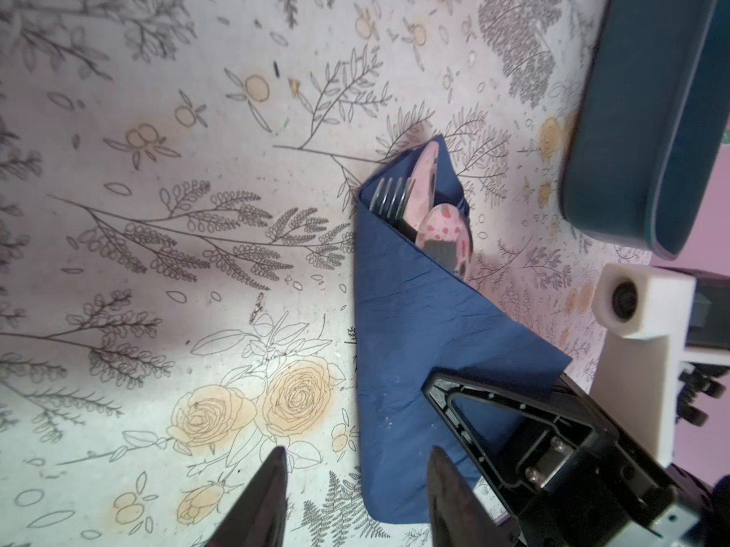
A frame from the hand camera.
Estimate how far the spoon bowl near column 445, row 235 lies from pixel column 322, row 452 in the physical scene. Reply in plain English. Around 5.1 in.
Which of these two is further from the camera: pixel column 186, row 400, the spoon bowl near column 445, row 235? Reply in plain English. It's the spoon bowl near column 445, row 235.
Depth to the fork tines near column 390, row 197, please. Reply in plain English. Looks like 5.9 in.
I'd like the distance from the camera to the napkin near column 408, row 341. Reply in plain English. Roughly 6.2 in.
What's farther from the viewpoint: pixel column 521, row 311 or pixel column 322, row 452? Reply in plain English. It would be pixel column 521, row 311.
